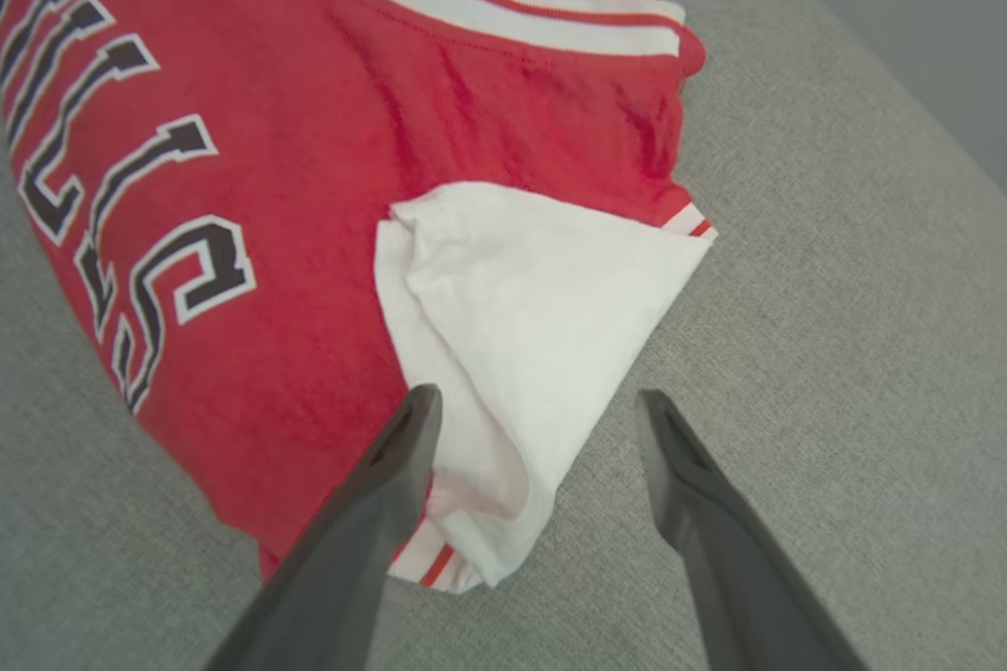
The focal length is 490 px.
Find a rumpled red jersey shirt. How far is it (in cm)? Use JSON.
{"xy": [301, 198], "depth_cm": 12.5}
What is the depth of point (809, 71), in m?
0.237
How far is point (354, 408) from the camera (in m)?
0.121
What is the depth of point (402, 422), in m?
0.094
